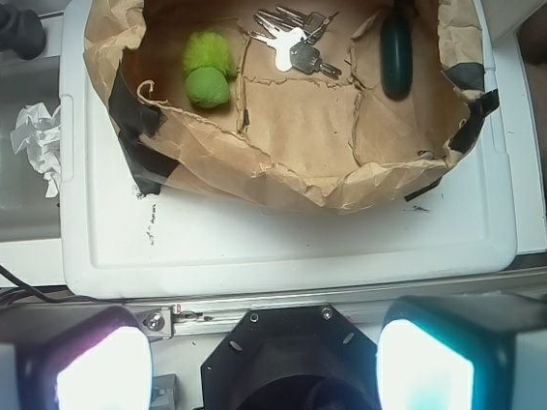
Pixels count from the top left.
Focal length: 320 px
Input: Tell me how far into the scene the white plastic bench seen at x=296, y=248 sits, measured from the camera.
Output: 11.3 inches or so.
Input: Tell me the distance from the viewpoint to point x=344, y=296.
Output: 11.2 inches.
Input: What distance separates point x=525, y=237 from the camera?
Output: It's about 11.7 inches away.
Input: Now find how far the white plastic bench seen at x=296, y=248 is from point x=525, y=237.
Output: Around 8.6 inches, point to point.
